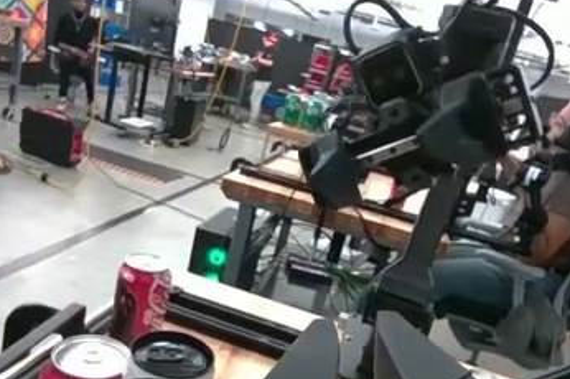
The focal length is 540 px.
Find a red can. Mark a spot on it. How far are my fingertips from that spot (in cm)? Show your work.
Where the fingertips would meet: at (337, 344), depth: about 11.0 cm
Red can: at (144, 277), depth: about 64.2 cm
Forward = object depth - fingertip depth = 64.2 - 11.0 = 53.2 cm
Right of the fingertips: about -18.3 cm
Down from the fingertips: about 1.2 cm
Distance = sqrt(forward^2 + right^2 + down^2) = sqrt(53.2^2 + (-18.3)^2 + 1.2^2) = 56.3 cm
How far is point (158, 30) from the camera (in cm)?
519.1
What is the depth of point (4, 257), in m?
2.76
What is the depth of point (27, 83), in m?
5.30
